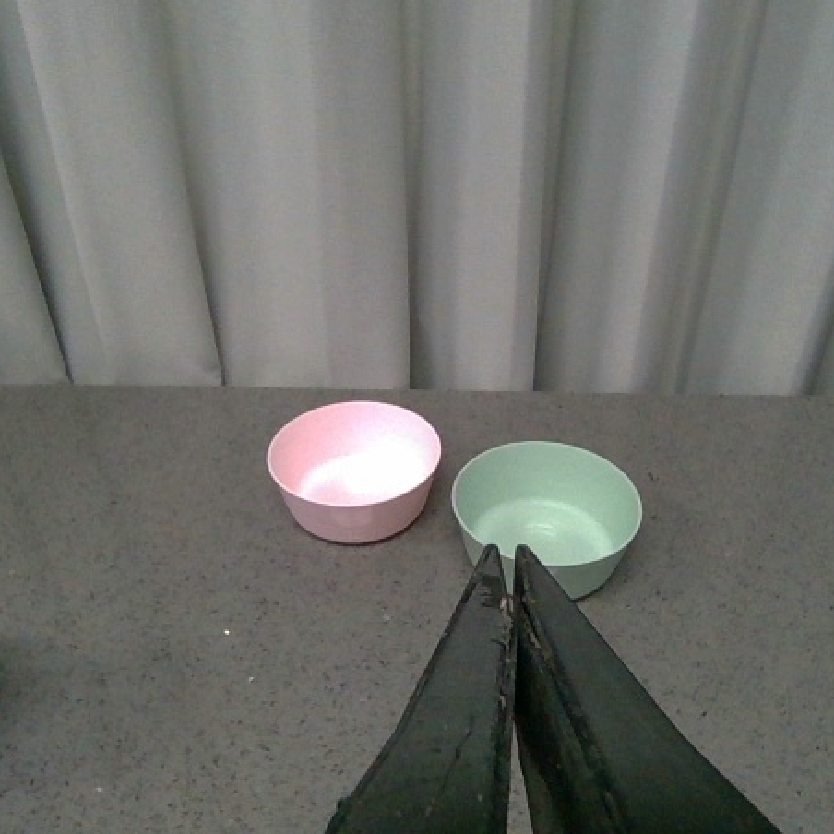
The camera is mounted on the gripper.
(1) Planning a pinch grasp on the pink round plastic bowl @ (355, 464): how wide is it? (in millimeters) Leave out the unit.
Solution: 114
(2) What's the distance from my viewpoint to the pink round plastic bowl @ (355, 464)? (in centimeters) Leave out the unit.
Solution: 56.1
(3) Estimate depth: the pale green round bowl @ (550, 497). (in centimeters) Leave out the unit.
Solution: 51.6
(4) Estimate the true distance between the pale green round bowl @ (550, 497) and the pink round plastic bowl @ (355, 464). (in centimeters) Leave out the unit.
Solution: 14.9
